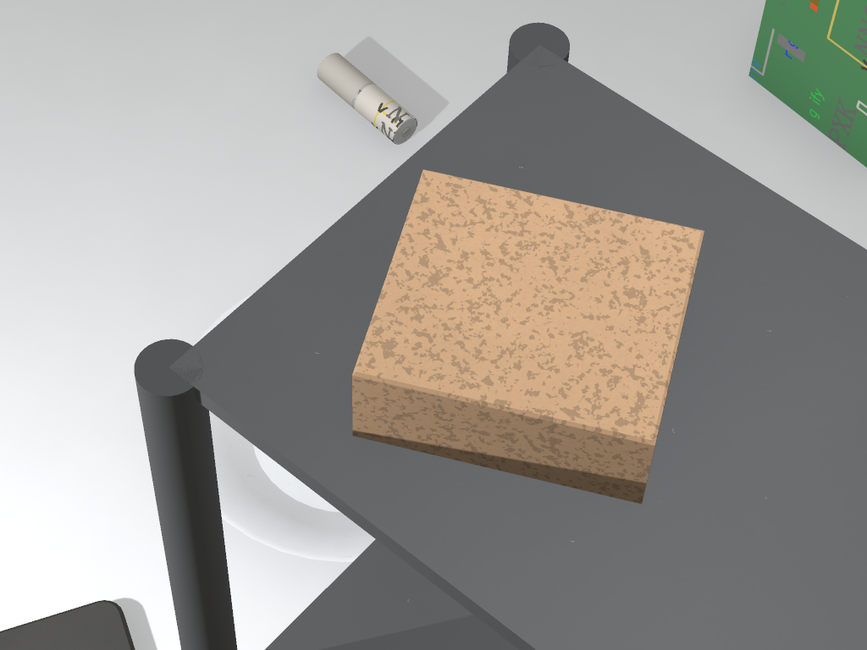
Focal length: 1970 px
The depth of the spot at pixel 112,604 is 91 cm.
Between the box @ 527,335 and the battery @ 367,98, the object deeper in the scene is the battery.
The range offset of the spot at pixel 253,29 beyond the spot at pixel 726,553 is 66 cm.
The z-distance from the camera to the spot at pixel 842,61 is 106 cm.
